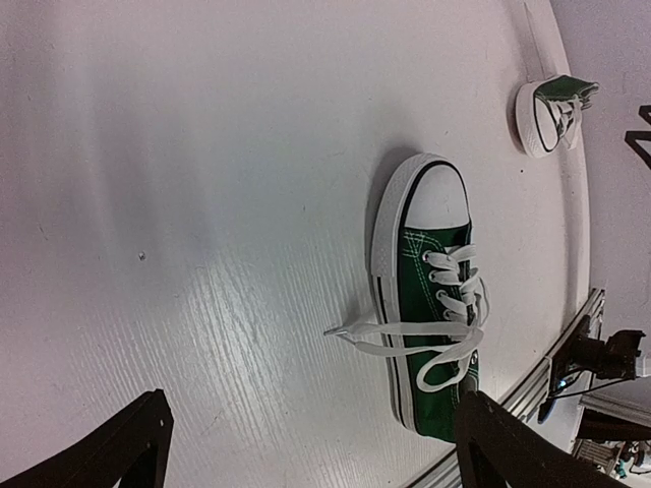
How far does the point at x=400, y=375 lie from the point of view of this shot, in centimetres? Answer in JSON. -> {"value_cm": 27.2}
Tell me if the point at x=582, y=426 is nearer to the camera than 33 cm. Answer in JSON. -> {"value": false}
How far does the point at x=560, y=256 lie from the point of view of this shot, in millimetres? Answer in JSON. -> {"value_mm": 480}
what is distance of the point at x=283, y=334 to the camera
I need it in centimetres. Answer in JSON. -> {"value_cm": 23.1}
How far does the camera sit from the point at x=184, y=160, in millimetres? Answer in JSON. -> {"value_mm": 191}
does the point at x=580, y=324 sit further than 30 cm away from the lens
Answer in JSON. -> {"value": true}
